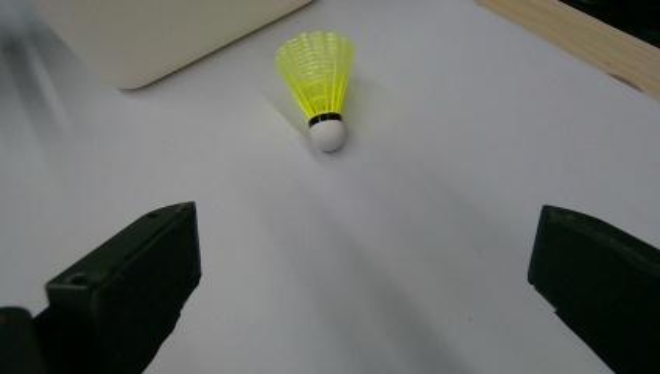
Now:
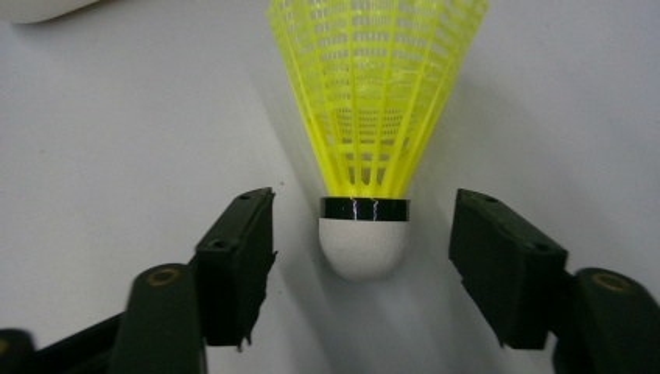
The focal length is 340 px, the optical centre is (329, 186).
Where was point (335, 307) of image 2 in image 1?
[321, 166]
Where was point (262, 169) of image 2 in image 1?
[276, 126]
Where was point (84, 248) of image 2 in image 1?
[201, 173]
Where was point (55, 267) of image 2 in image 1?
[189, 183]
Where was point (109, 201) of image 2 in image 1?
[207, 154]
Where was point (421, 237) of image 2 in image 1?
[349, 136]
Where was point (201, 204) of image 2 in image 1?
[253, 145]
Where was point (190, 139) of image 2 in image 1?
[239, 122]
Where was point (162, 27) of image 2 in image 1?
[208, 80]
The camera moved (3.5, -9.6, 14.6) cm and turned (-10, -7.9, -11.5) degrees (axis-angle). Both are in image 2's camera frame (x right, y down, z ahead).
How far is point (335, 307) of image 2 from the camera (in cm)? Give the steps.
In image 1: (321, 166)
Lens distortion: small
Corrected for the turn = (321, 166) rotated by (10, 7.9, 11.5) degrees = (379, 109)
Parallax in y = 109 − 307 = -198 px
Pixels from centre = 109 − 186 = -77 px
Depth = (focal length × move down − pixels from centre × move ahead) ÷ parallax = (340 × (-9.6) − (-77) × 14.6) ÷ (-198) = (-3264 − (-1124.2)) ÷ (-198) = -2139.8 ÷ (-198) = 10.8 cm
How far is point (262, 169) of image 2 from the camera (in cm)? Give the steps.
In image 1: (276, 126)
Lens distortion: small
Corrected for the turn = (276, 126) rotated by (10, 7.9, 11.5) degrees = (341, 58)
Parallax in y = 58 − 169 = -111 px
Pixels from centre = 58 − 186 = -128 px
Depth = (focal length × move down − pixels from centre × move ahead) ÷ parallax = (340 × (-9.6) − (-128) × 14.6) ÷ (-111) = (-3264 − (-1868.8)) ÷ (-111) = -1395.2 ÷ (-111) = 12.6 cm
